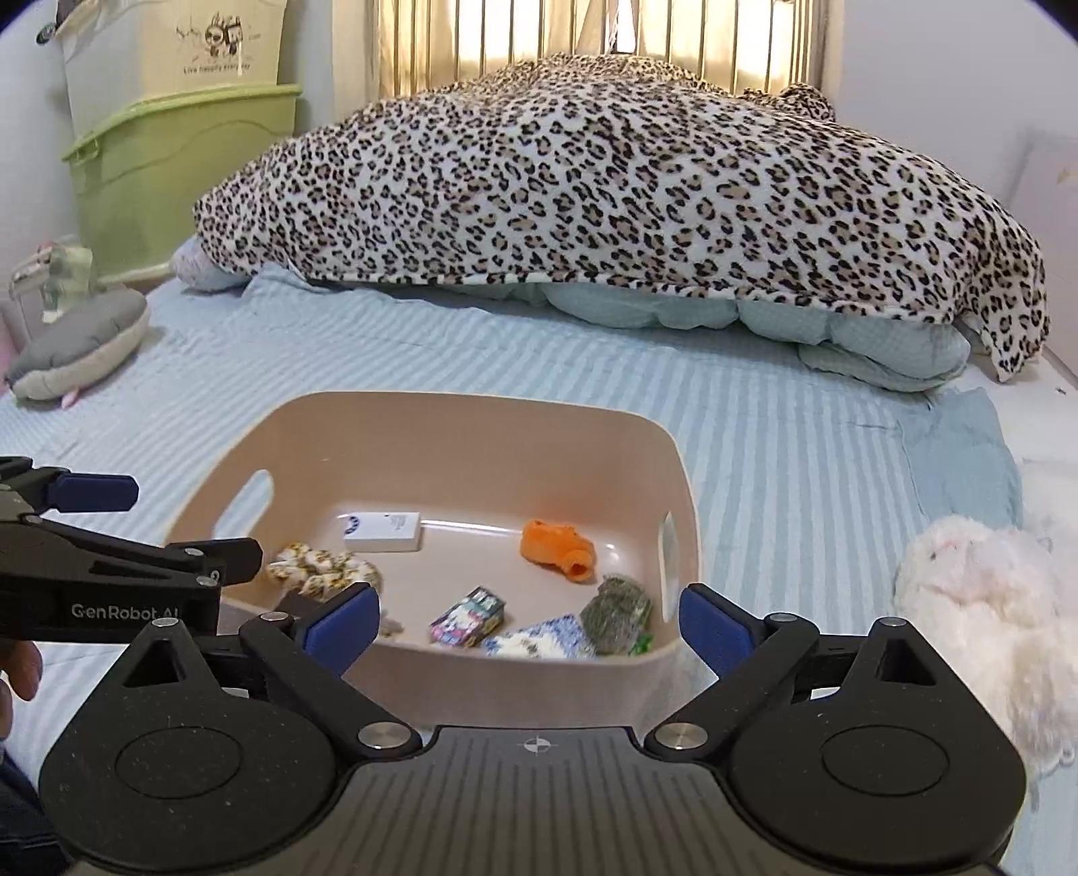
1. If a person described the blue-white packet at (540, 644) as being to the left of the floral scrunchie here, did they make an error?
yes
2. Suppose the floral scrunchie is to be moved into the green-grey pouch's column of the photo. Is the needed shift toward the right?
yes
